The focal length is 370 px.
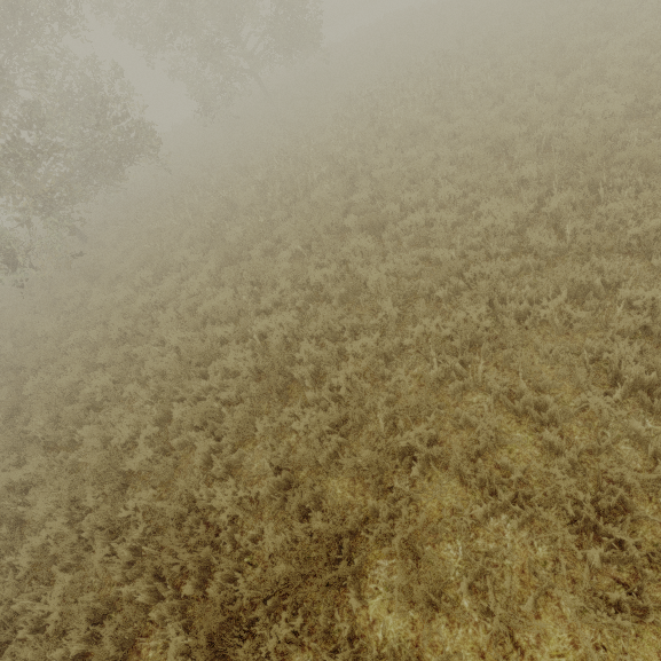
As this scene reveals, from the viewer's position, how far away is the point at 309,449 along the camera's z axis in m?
4.87

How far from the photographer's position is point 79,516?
20.4ft

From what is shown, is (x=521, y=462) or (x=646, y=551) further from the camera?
(x=521, y=462)

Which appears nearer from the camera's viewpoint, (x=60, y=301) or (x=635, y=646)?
(x=635, y=646)

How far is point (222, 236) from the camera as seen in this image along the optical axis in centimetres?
1178

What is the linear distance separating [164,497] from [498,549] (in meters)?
4.96

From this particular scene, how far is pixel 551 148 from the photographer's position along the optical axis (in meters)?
8.16

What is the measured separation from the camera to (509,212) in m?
6.27

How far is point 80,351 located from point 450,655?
9.77m

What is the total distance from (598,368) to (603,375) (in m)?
0.10

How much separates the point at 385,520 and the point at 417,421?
139 cm

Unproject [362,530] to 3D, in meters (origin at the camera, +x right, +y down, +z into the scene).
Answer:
(0.38, 2.31, 4.18)

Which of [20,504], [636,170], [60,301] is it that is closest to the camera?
[636,170]

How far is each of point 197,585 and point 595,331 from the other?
6147mm

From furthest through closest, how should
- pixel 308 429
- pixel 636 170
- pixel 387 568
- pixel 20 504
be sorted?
pixel 20 504
pixel 636 170
pixel 308 429
pixel 387 568

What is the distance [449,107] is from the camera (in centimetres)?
1114

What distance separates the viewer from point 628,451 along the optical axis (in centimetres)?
380

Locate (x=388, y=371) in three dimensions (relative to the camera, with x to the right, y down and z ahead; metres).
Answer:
(0.91, 0.63, 5.58)

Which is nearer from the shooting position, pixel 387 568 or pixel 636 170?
pixel 387 568

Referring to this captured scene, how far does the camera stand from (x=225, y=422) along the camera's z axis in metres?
6.02

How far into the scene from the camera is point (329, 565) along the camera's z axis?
4.06 meters

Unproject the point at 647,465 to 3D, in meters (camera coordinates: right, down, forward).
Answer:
(3.28, 1.40, 3.64)
